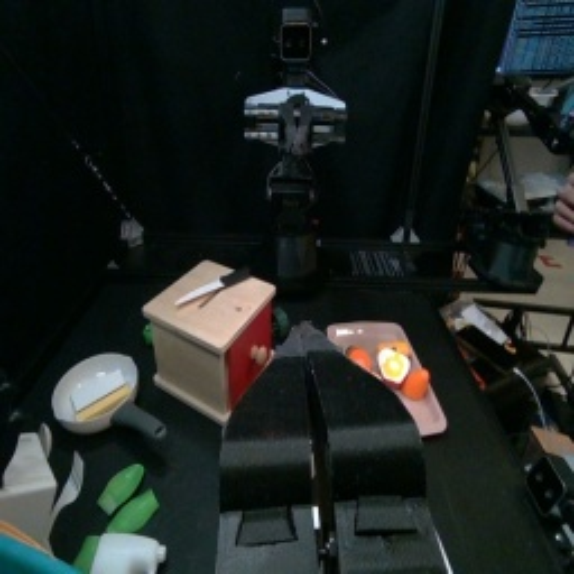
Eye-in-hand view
Q: Could you check which is nearer to the camera, the cleaver at (202, 288) or the point at (70, 323)?
A: The cleaver at (202, 288).
Q: What's the distance between the point at (169, 99) and the cleaver at (202, 288)?
A: About 54.2cm.
Q: Work out how far the red-fronted wooden box at (214, 355) is from the camera's viewpoint.
A: About 50.5cm.
Q: Give me the direct distance from the red-fronted wooden box at (214, 355) to the point at (209, 393).
A: About 6.0cm.
Q: Compare the depth of the point at (169, 99) and the point at (261, 297); which is closer to the camera?
A: The point at (261, 297).
Q: Which lies at a shorter distance from the camera: the point at (471, 389) or the point at (256, 267)?
A: The point at (471, 389).
